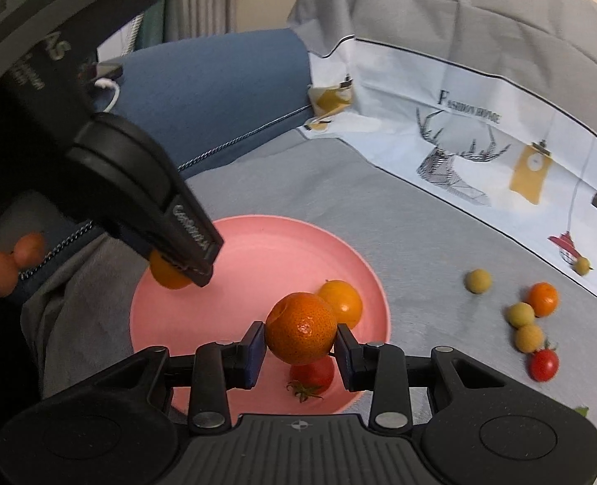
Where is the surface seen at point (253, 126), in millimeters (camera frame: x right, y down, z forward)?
(-65, -166, 420)

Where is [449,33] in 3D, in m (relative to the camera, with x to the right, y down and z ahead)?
(0.261, -0.369, 0.403)

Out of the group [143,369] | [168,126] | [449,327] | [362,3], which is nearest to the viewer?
[143,369]

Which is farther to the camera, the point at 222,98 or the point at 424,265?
the point at 222,98

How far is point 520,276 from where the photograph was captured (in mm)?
301

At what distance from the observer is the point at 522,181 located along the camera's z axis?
0.421 m

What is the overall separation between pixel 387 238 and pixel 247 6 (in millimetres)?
913

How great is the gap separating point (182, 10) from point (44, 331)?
78.9cm

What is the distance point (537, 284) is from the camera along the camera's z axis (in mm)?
263

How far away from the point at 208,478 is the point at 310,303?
0.328ft

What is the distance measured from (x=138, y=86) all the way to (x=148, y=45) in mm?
555

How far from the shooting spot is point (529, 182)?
0.416 m

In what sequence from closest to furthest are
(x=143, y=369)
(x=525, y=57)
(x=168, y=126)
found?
1. (x=143, y=369)
2. (x=168, y=126)
3. (x=525, y=57)

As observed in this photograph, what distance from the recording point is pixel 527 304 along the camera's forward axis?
248 mm

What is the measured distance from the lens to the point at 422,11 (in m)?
0.407

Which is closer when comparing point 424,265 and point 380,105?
point 424,265

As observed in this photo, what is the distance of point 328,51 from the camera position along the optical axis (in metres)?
0.474

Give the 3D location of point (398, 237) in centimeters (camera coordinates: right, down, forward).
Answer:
(11.0, -0.6, 33.3)

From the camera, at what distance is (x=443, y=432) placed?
0.048 m

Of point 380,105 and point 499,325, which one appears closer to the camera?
point 499,325

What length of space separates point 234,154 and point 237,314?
253 millimetres

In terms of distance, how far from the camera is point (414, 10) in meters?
0.413

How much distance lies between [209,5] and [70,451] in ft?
3.346
